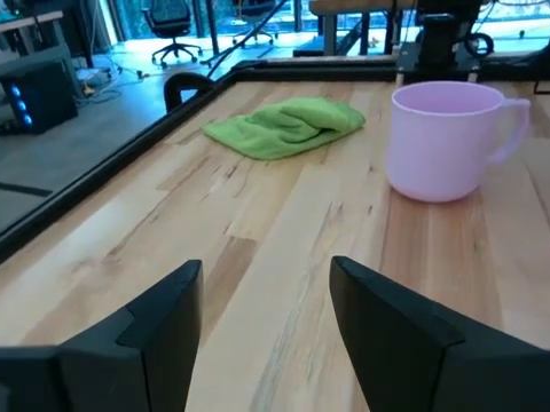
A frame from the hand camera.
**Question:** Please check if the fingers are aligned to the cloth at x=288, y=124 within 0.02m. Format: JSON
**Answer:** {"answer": false}

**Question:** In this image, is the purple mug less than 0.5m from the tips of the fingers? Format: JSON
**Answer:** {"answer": true}

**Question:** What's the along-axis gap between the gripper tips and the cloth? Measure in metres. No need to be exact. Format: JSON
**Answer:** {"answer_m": 0.36}

